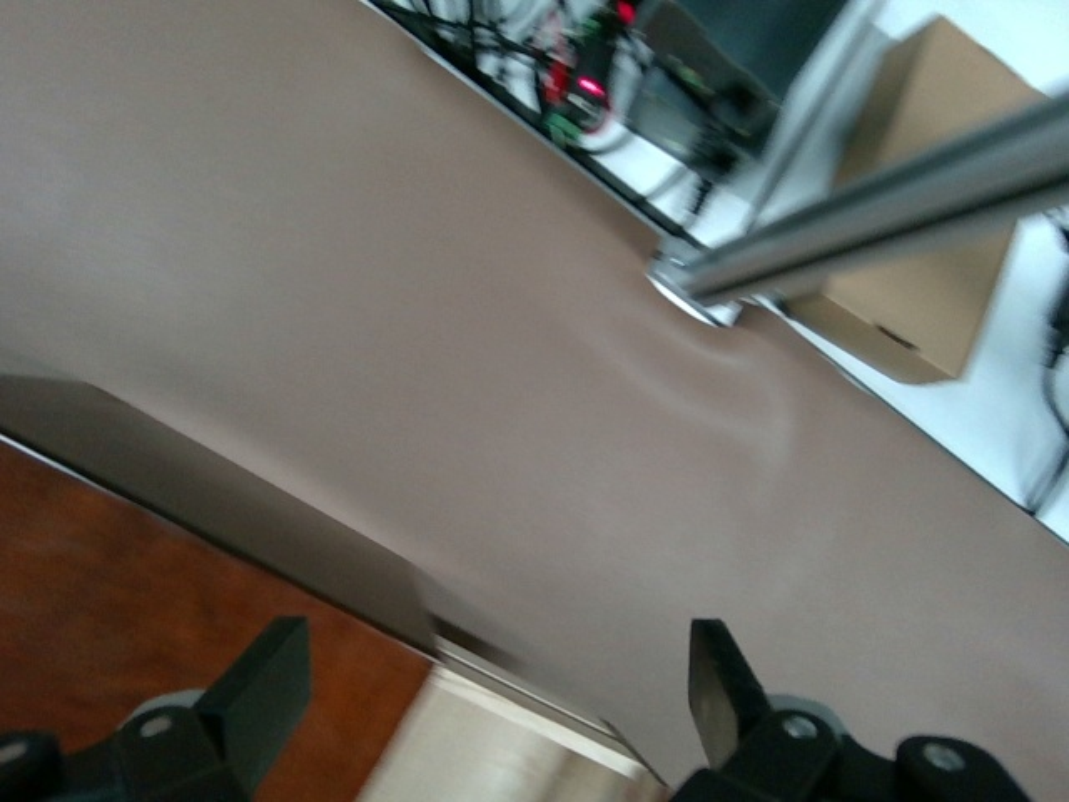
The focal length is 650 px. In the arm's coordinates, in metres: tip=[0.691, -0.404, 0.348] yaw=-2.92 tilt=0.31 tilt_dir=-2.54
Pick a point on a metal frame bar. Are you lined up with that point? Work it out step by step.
Metal frame bar: pixel (869, 209)
Where the gripper would land: (398, 503)
Gap right in the picture ≈ 0.204 m
Gap up in the picture ≈ 0.157 m
Picture right, in the arm's axes = (cos(yaw), sin(yaw)) = (cos(-2.92), sin(-2.92)) = (-0.976, -0.220)
Picture up, in the arm's axes = (-sin(yaw), cos(yaw)) = (0.220, -0.976)
Move = gap right × picture right + gap up × picture up = 0.204 × (-0.976, -0.220) + 0.157 × (0.220, -0.976) = (-0.165, -0.198) m
Goal = tip + move = (0.691, -0.404) + (-0.165, -0.198) = (0.526, -0.602) m
Distance to move = √((-0.165)² + (-0.198)²) = 0.258 m
Lined up (within 0.02 m)? 0.258 ≥ 0.02, so no
